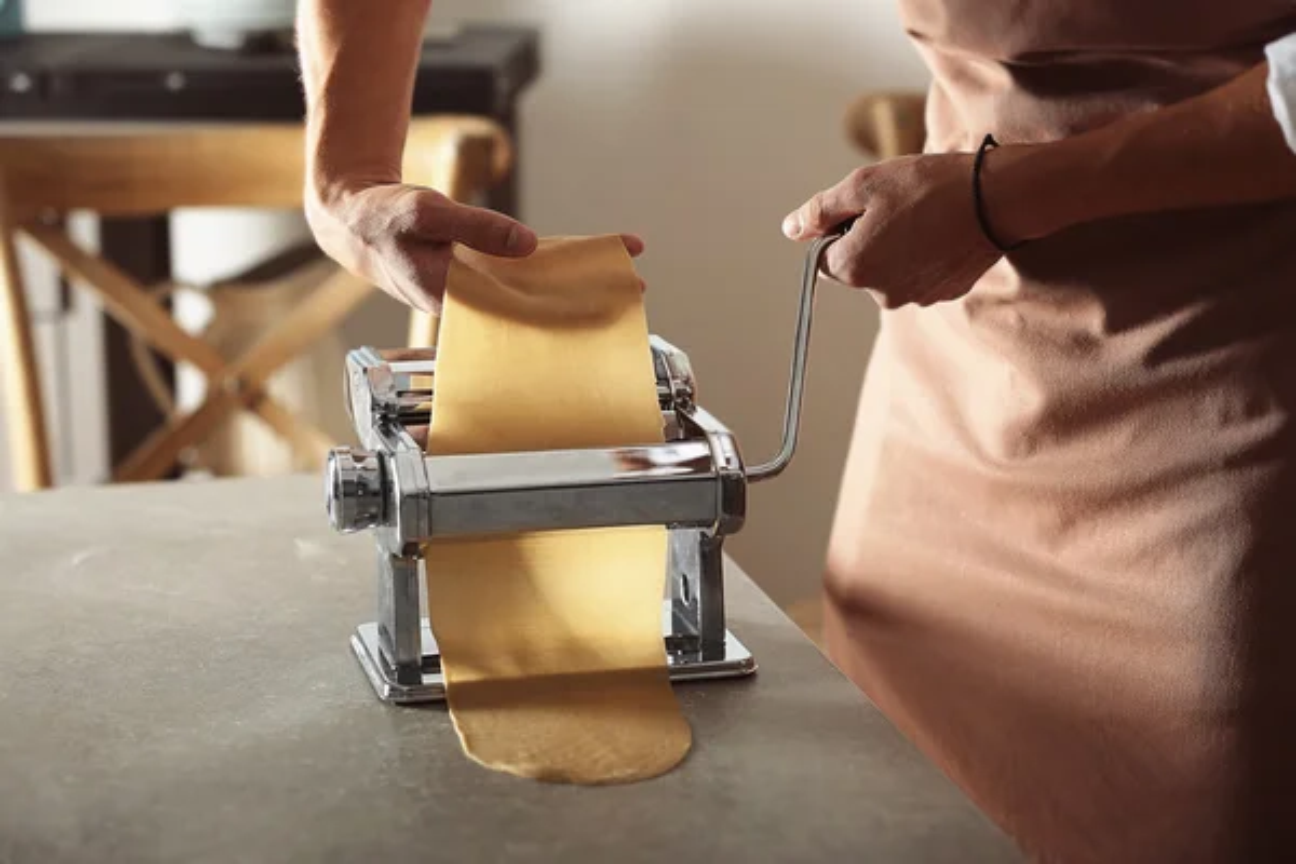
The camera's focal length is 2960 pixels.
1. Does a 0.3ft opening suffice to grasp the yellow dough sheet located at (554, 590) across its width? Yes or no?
No
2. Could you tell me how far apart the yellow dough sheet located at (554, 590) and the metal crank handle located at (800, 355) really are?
~0.6ft
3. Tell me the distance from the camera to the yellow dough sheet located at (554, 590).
It's roughly 5.1ft from the lens.
